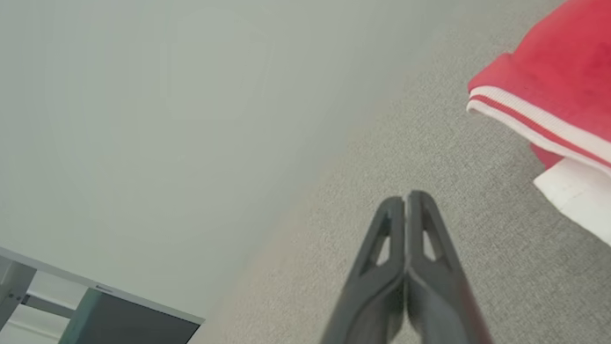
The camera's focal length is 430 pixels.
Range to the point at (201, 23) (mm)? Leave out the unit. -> 767
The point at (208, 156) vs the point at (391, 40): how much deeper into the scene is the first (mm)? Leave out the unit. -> 132
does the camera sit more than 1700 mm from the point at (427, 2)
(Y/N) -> N
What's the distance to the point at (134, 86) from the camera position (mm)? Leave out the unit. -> 824
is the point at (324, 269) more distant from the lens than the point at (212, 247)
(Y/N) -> N
